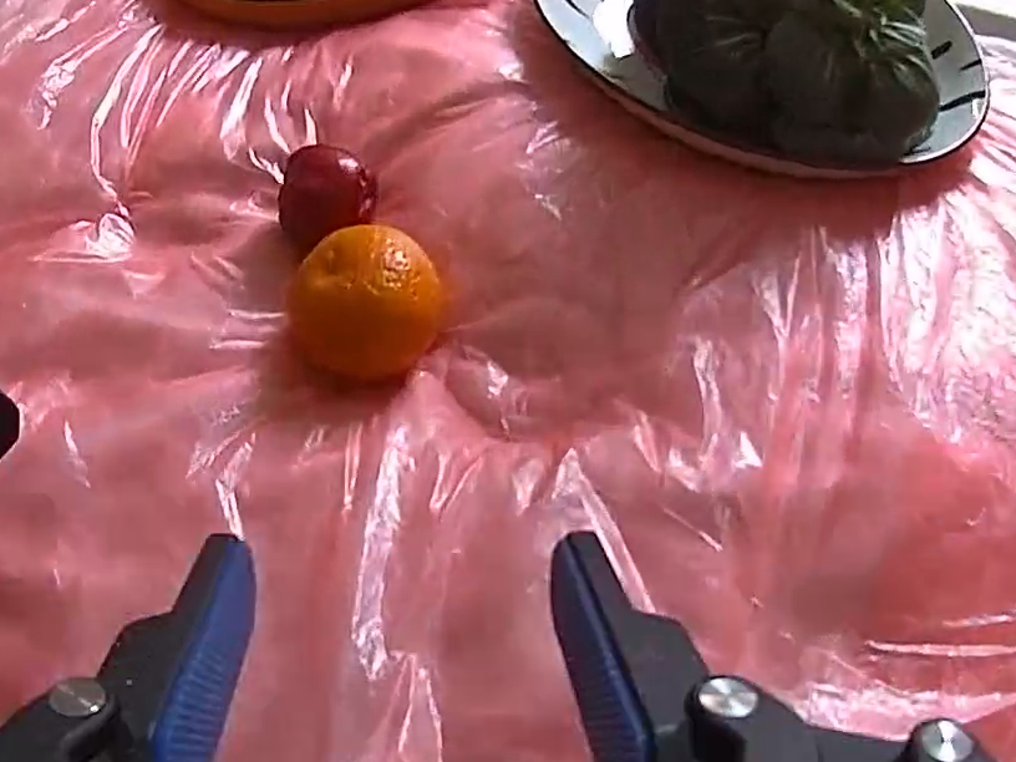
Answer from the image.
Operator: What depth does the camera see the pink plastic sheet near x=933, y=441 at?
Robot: 16.6 cm
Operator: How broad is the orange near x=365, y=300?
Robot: 4.3 cm
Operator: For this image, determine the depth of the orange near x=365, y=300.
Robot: 20.3 cm
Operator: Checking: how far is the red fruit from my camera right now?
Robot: 23.7 cm
